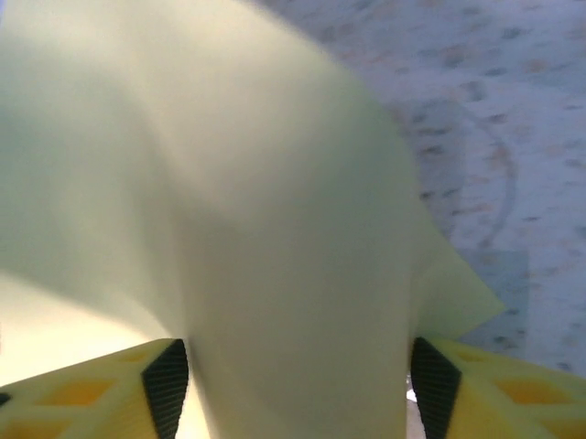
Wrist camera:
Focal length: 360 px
What depth does the camera see the spot at (x=41, y=169) at? I need it in centimetres.

11.2 cm.

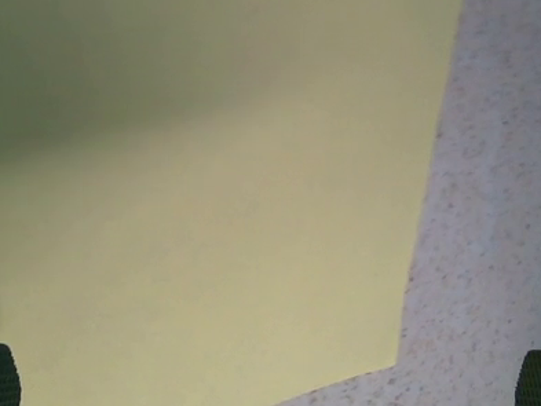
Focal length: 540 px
What depth does the camera see the spot at (x=240, y=333) at? I need it in centimetres.

15.4 cm.

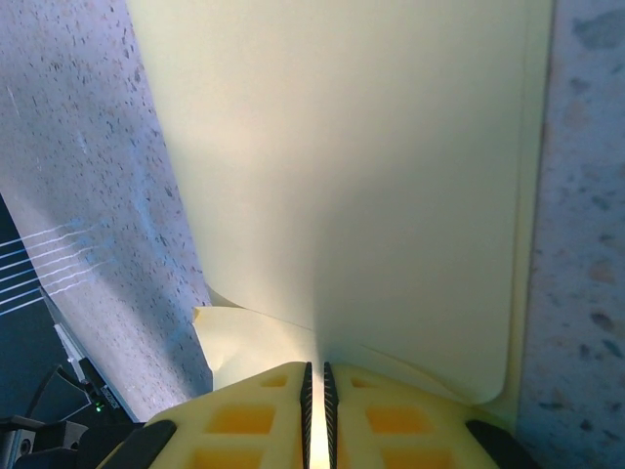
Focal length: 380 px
What depth does the camera see the spot at (x=128, y=337) at? I need it in centimetres.

25.8 cm.

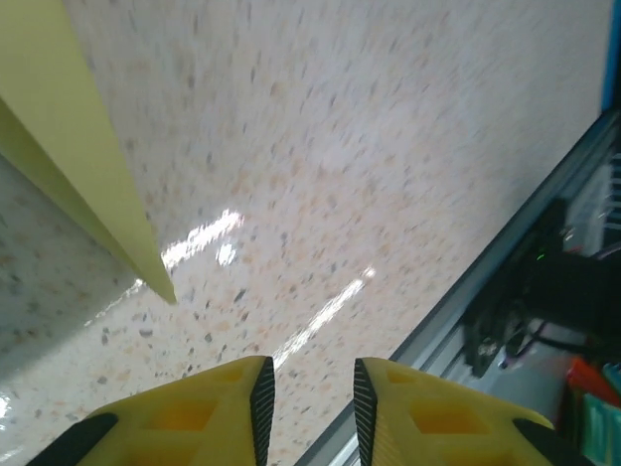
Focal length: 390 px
What depth does the camera see the spot at (x=440, y=415) at? I need it in centimetres.

6.9 cm.

